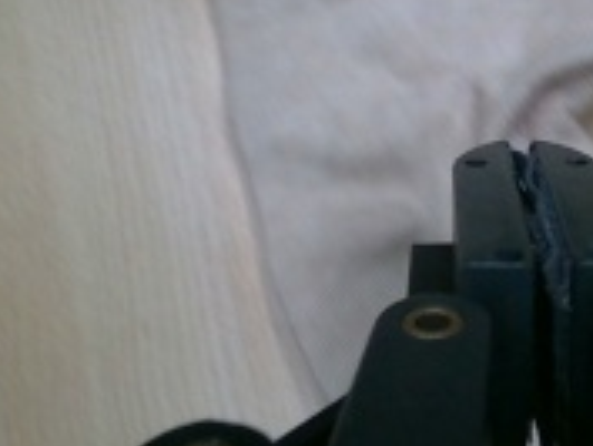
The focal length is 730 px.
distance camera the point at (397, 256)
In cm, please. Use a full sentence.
In camera coordinates, the point at (397, 256) has a depth of 15.1 cm.

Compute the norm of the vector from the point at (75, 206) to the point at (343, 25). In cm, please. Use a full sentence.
From the point at (75, 206) to the point at (343, 25) it is 7.1 cm.

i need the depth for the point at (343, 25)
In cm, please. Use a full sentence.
By my estimate, the point at (343, 25) is 16.4 cm from the camera.

